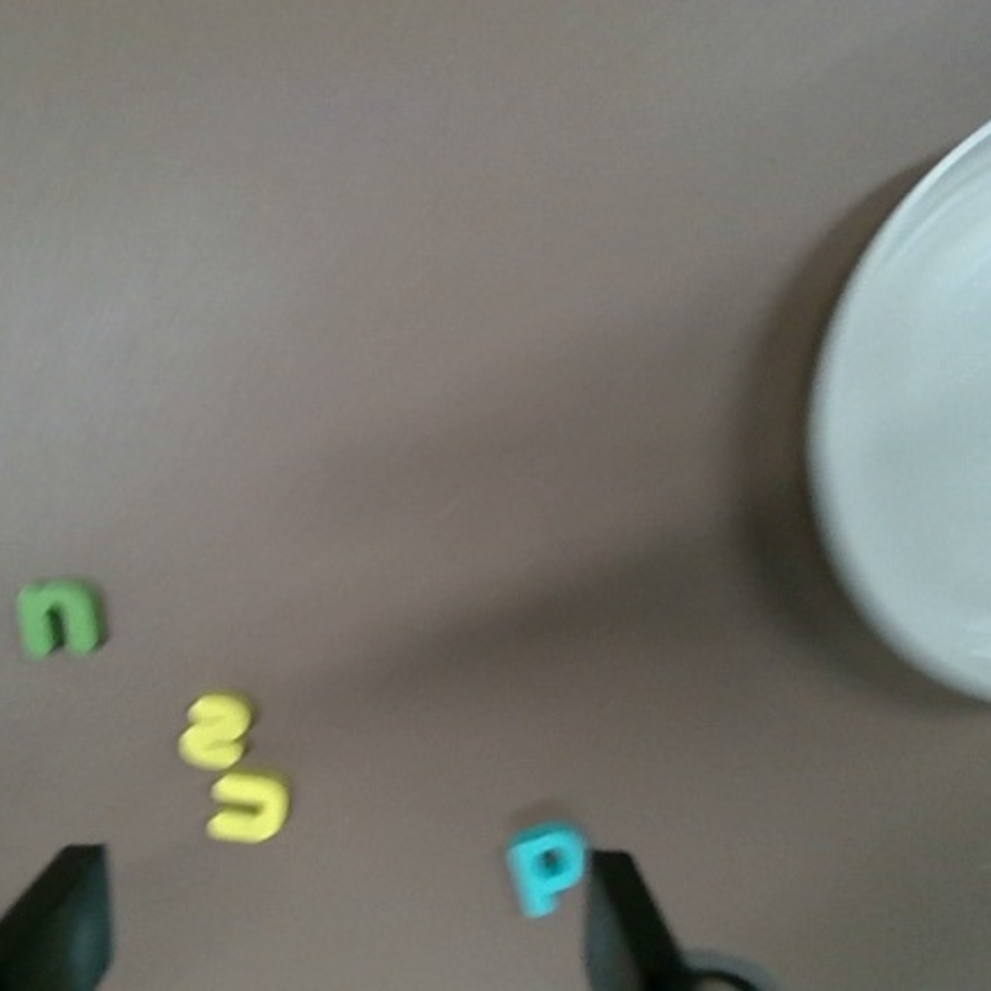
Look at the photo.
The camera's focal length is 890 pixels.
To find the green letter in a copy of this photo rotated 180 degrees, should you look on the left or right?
right
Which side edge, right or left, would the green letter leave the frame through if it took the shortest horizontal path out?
left
